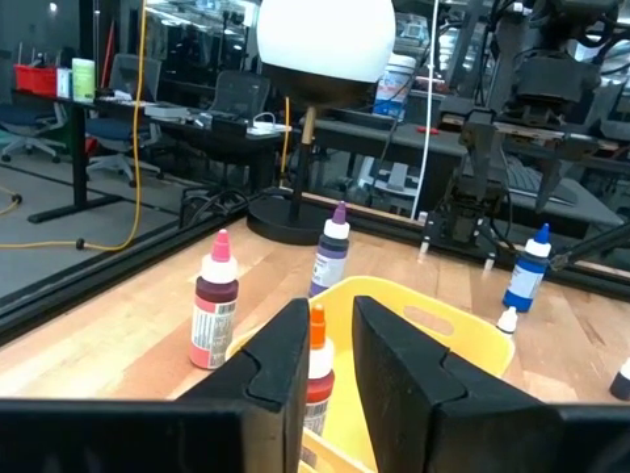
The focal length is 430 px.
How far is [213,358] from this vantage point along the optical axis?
0.356 meters

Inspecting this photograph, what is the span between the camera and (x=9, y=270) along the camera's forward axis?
6.832ft

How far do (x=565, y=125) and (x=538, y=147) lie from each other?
0.109ft

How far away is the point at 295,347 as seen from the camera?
0.074 metres

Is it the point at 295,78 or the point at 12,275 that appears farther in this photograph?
the point at 12,275

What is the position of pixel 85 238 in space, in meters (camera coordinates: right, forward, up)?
(-1.434, 2.582, -0.012)

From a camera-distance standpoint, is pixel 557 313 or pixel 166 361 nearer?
pixel 166 361

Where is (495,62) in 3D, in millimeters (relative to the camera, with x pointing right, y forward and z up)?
(201, 484, 194)

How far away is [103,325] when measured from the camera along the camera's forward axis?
1.271ft

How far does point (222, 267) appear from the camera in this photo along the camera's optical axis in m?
0.333

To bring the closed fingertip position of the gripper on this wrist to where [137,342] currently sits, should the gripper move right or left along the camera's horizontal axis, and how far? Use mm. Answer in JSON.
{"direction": "left", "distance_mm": 165}

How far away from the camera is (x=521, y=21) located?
464mm

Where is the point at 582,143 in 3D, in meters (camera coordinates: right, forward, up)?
(0.260, 0.425, 0.090)

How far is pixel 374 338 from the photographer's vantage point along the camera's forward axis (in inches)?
3.29

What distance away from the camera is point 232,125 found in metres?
2.286

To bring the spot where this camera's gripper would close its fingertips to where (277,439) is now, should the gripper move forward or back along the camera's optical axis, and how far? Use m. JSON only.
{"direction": "back", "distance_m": 0.061}

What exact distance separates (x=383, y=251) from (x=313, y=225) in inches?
4.93

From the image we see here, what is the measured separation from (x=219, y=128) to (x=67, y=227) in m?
1.276

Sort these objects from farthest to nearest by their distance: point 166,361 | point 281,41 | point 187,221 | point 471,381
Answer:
point 187,221
point 281,41
point 166,361
point 471,381

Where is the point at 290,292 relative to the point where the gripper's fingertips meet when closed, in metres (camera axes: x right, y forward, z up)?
(-0.035, 0.407, -0.048)

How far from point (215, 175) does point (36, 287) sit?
1.923 meters

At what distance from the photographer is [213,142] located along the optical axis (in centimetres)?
250.8

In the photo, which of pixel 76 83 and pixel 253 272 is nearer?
pixel 253 272

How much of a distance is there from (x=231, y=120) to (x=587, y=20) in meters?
2.108

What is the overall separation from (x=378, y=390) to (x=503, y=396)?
0.091 ft

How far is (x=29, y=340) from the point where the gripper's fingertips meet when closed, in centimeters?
34.9

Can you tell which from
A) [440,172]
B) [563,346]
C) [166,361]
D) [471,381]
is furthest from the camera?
[440,172]
